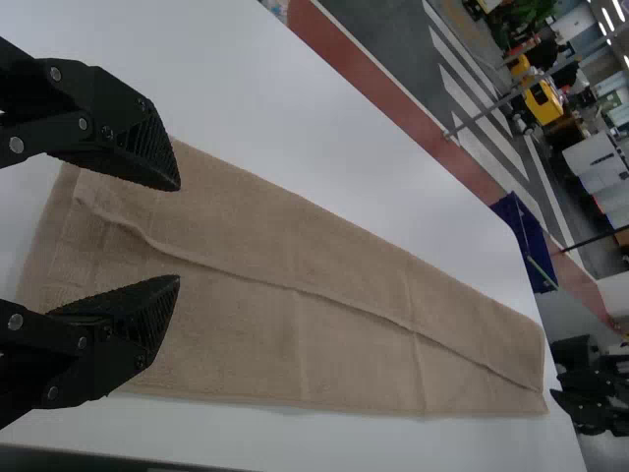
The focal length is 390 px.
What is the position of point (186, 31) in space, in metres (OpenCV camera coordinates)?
(-0.144, -0.227, 0.433)

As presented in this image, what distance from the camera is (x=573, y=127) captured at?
817.9 cm

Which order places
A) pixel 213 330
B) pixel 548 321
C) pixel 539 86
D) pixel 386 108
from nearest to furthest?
pixel 213 330, pixel 386 108, pixel 548 321, pixel 539 86

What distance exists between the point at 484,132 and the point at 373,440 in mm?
5231

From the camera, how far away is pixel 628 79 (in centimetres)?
788.5

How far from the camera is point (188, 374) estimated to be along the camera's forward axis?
273 mm

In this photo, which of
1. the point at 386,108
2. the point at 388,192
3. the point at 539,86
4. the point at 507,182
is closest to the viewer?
the point at 388,192

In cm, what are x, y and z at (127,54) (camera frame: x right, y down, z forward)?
(-17.6, -16.8, 36.1)

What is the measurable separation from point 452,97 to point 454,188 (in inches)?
165.57

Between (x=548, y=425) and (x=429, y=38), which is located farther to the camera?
(x=429, y=38)

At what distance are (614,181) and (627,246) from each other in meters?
2.00

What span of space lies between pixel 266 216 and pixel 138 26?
0.23 meters

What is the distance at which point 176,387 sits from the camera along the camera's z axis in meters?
0.26

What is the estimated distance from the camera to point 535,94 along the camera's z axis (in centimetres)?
640.9

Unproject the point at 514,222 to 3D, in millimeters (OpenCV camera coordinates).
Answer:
(1184, -56, 2264)

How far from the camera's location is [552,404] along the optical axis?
0.71 meters

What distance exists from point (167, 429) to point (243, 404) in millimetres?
62

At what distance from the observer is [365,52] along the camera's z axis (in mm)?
3152

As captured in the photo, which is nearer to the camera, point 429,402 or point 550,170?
point 429,402

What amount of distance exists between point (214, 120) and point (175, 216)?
0.450 ft

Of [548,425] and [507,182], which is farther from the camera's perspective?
[507,182]

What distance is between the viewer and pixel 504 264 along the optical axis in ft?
2.76

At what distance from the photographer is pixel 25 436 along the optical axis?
0.20 meters
